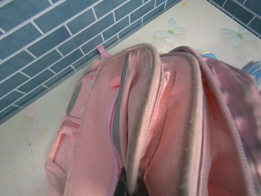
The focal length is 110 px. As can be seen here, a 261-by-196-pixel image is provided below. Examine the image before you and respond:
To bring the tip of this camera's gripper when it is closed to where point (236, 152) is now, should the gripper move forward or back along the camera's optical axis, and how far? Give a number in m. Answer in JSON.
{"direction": "back", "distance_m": 0.026}

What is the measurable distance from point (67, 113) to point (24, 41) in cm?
20.7

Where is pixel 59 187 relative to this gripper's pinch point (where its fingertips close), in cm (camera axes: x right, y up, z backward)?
(-19.8, -17.6, -19.8)

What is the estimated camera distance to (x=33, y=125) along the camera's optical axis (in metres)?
0.370

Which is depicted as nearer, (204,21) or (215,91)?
(215,91)

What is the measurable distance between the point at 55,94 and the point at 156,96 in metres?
0.433

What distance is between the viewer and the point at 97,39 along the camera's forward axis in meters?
0.420

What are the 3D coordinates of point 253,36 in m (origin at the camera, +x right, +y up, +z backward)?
(0.440, 0.206, -0.415)

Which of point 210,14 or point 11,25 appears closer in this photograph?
point 11,25

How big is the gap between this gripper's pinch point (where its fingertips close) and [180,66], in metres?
0.096

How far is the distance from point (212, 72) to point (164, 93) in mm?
40

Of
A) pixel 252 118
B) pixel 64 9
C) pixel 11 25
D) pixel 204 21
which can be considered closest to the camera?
pixel 252 118

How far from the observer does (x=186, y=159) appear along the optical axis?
0.068 meters

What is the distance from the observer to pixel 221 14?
45.7 cm

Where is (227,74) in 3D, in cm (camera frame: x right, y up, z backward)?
(7.8, 1.7, -9.0)

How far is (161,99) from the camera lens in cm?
9.0

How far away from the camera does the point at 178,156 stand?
0.071m

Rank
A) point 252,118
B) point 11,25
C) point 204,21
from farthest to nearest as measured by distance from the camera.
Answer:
1. point 204,21
2. point 11,25
3. point 252,118

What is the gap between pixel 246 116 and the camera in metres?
0.071

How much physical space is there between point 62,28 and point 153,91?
0.370m

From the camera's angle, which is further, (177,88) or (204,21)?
(204,21)

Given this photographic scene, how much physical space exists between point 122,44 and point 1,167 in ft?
1.864

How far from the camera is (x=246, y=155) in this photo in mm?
63

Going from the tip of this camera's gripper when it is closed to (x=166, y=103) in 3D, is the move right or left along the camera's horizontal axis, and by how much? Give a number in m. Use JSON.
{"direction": "right", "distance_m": 0.031}

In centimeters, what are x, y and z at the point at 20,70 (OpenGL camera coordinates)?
(-33.1, 7.8, -33.3)

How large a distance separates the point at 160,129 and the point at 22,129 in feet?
1.623

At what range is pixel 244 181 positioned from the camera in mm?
61
